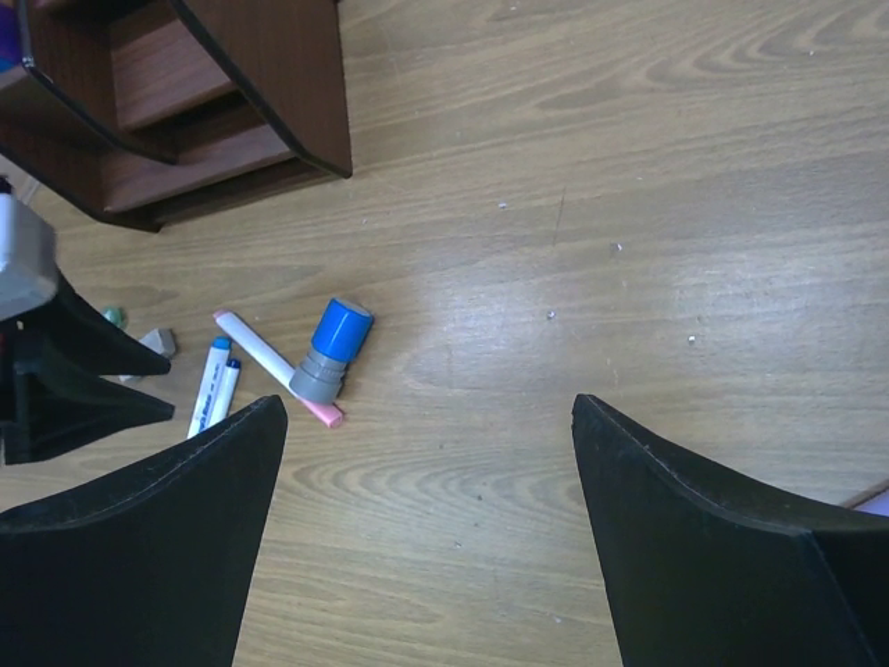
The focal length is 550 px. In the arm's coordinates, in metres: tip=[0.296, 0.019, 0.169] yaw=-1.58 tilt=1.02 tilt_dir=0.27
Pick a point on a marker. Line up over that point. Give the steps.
Marker: pixel (229, 323)
Spot straight below the gripper: (559, 394)
Gap right in the image ≈ -0.224 m
Gap up in the image ≈ 0.050 m
Image right, in the arm's axes = (cos(yaw), sin(yaw)) = (cos(-1.58), sin(-1.58)) = (-0.009, -1.000)
Image up, in the arm's axes = (-sin(yaw), cos(yaw)) = (1.000, -0.009)
Move = gap right · image right + gap up · image up = -0.224 · (-0.009, -1.000) + 0.050 · (1.000, -0.009) = (0.052, 0.224) m
Target = tip + move = (0.296, 0.019) + (0.052, 0.224) = (0.348, 0.243) m
Distance to move = √(0.052² + 0.224²) = 0.230 m
Lined up already (within 0.02 m)? 0.230 ≥ 0.02, so no
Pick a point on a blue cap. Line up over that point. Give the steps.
Blue cap: pixel (343, 325)
Spot straight below the gripper: (559, 394)
Gap right in the image ≈ -0.119 m
Gap up in the image ≈ 0.041 m
Image right, in the arm's axes = (cos(yaw), sin(yaw)) = (cos(-1.58), sin(-1.58)) = (-0.009, -1.000)
Image up, in the arm's axes = (-sin(yaw), cos(yaw)) = (1.000, -0.009)
Move = gap right · image right + gap up · image up = -0.119 · (-0.009, -1.000) + 0.041 · (1.000, -0.009) = (0.042, 0.119) m
Target = tip + move = (0.296, 0.019) + (0.042, 0.119) = (0.338, 0.138) m
Distance to move = √(0.042² + 0.119²) = 0.126 m
Lined up already (within 0.02 m)? 0.126 ≥ 0.02, so no
